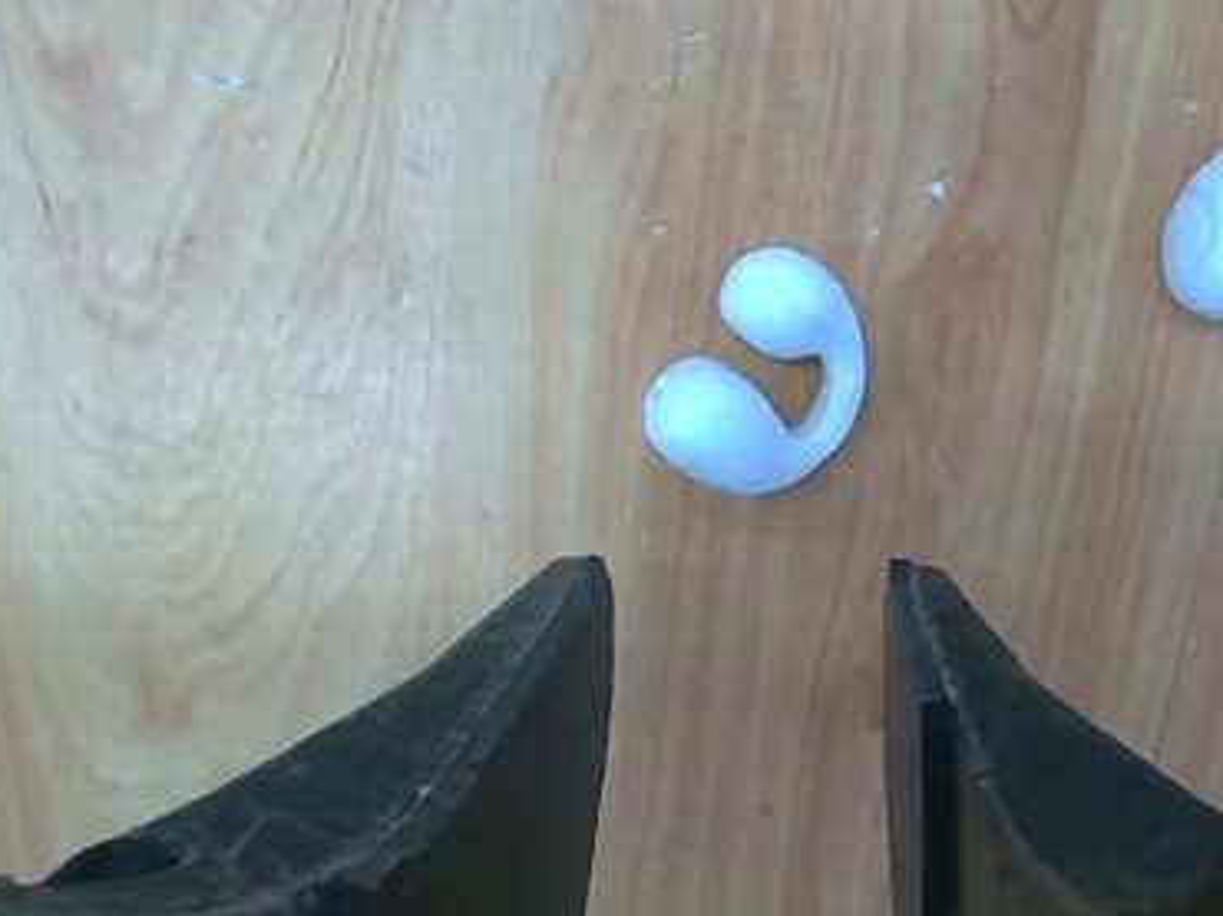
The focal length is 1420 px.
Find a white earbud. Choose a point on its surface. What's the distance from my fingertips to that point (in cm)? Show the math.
Where the fingertips would meet: at (728, 610), depth ≈ 14.9 cm
White earbud: at (715, 431), depth ≈ 15.9 cm
Ahead = object depth - fingertip depth = 15.9 - 14.9 = 1.0 cm
Right of the fingertips ≈ -0.2 cm
Down from the fingertips ≈ -1.9 cm
Straight-line distance = sqrt(ahead^2 + right^2 + down^2) = sqrt(1.0^2 + (-0.2)^2 + (-1.9)^2) = 2.2 cm
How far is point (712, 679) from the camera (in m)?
0.178
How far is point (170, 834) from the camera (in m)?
0.082
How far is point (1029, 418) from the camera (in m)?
0.173
